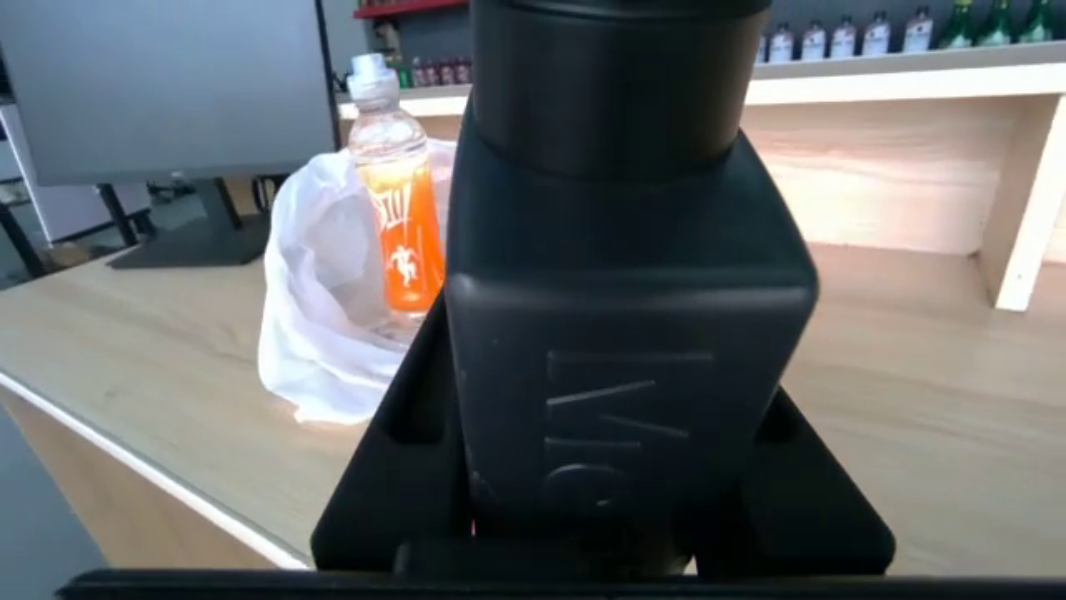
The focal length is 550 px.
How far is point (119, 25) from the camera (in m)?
0.735
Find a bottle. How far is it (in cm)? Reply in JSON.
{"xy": [387, 139], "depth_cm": 45.3}
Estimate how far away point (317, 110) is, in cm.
70.5
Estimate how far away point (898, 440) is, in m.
0.326
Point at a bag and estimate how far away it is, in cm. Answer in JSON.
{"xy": [335, 342], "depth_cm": 43.9}
